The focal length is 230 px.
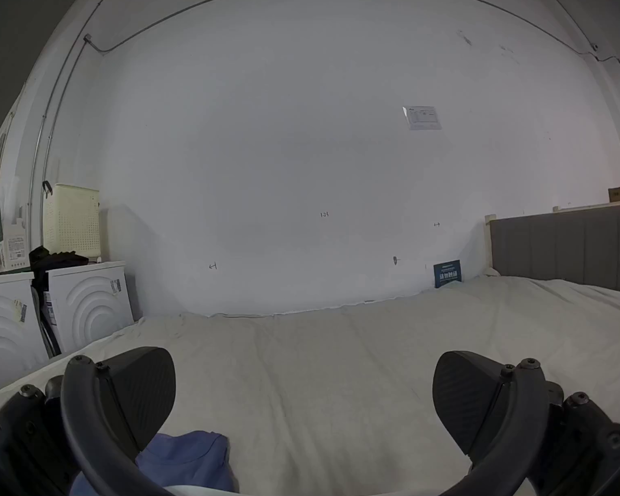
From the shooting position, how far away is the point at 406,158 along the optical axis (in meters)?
1.14

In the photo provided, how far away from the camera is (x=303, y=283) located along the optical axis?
3.898ft

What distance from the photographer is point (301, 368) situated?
55.1 centimetres

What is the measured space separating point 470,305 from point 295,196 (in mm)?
955

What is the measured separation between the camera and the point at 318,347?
667 millimetres

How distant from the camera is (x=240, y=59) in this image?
1153mm

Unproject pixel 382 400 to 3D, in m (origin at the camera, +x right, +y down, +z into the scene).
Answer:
(0.142, 0.305, 0.382)

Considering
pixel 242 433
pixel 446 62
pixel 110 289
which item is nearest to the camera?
pixel 242 433

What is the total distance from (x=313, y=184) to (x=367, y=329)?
76.5 centimetres

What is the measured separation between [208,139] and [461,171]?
1513 mm

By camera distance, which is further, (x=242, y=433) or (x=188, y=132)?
(x=188, y=132)

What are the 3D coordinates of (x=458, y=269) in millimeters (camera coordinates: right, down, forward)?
(846, 129, 1143)

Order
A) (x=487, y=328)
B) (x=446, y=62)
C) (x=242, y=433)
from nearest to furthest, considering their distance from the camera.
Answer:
(x=242, y=433)
(x=487, y=328)
(x=446, y=62)

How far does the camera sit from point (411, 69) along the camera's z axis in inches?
43.47

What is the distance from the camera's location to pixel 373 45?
1.11 m

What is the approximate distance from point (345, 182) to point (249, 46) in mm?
1197

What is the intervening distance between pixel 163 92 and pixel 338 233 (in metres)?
1.59

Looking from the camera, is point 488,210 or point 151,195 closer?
point 488,210

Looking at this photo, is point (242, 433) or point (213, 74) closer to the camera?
point (242, 433)

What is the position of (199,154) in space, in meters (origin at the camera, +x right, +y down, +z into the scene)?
(-0.657, -0.551, 1.195)

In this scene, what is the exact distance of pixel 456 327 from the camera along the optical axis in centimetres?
60.1

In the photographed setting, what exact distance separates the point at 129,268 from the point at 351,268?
4.705 ft

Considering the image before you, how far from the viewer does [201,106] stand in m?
1.18
